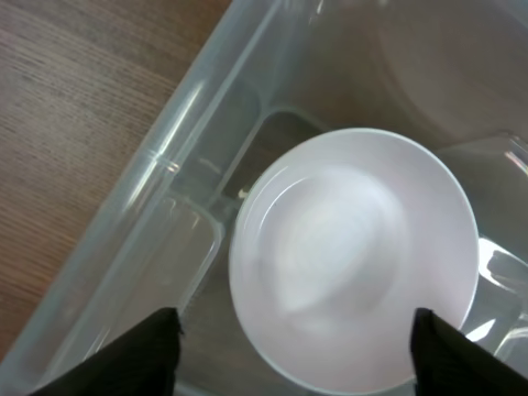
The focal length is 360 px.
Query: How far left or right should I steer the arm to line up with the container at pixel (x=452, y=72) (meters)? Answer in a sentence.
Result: In the left-right direction, the container at pixel (x=452, y=72) is displaced from the claw by 0.057 meters right.
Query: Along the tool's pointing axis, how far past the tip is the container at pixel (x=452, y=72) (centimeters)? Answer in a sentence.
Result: Looking down the gripper's axis, the fingertips are behind the container at pixel (x=452, y=72) by 6.5 centimeters.
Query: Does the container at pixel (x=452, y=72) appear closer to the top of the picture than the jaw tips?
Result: Yes.
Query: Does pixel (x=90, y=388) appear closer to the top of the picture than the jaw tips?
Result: No.
